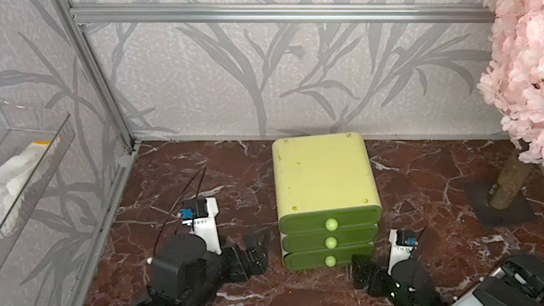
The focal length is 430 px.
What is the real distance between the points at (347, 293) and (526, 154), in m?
0.459
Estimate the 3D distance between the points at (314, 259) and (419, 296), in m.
0.270
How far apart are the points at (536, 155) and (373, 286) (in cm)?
40.0
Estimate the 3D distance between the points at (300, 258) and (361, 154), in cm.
25.9
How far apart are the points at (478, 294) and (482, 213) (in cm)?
56.4
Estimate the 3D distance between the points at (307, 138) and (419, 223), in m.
0.360
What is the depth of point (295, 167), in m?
0.869
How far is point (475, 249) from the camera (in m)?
1.007
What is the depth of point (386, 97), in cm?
117.4
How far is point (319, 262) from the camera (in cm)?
94.4
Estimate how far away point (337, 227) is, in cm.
82.7
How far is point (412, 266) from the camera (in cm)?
76.9
